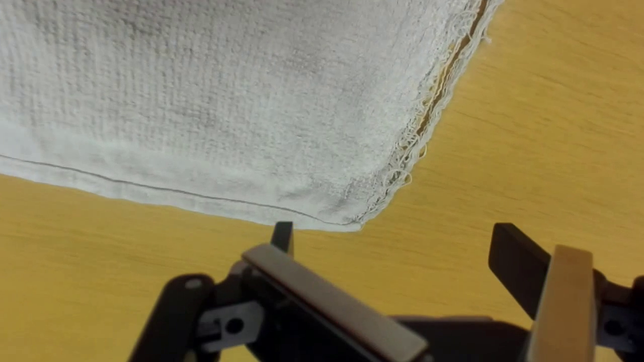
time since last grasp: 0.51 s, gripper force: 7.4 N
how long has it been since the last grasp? It's been 0.51 s since the last grasp.
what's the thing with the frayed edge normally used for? wiping or drying things
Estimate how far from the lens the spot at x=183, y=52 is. 8 in
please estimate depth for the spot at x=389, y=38 9 in
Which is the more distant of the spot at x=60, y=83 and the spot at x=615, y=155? the spot at x=615, y=155
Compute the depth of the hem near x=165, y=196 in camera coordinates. 11 in
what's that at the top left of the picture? a whitish cloth or towel
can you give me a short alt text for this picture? A robot gripper hovers near the corner of a worn white cloth on a yellowish wood-look surface.
